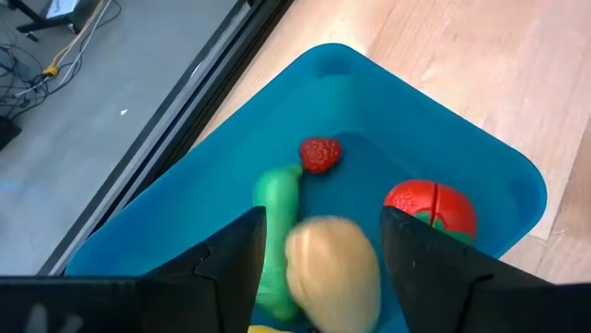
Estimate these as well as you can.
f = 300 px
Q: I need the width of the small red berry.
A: 0.025 m
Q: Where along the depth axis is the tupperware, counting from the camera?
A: 0.115 m
